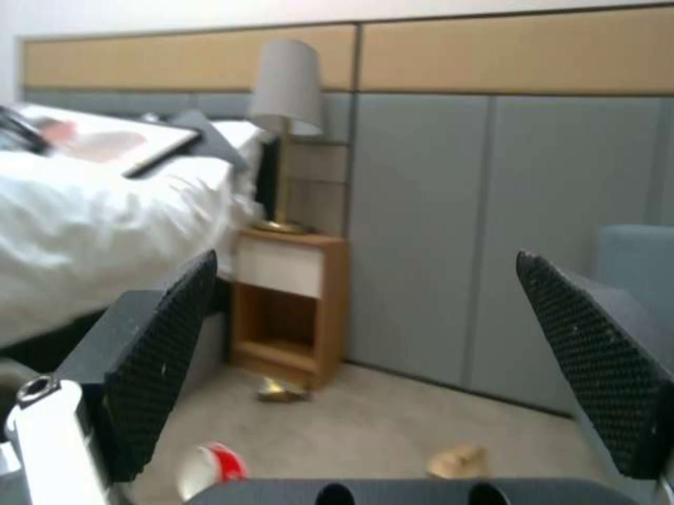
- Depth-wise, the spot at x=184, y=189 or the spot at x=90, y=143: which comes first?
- The spot at x=184, y=189.
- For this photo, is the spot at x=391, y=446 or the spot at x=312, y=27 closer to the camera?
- The spot at x=391, y=446.
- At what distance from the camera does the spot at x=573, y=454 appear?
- ~1.09 m.
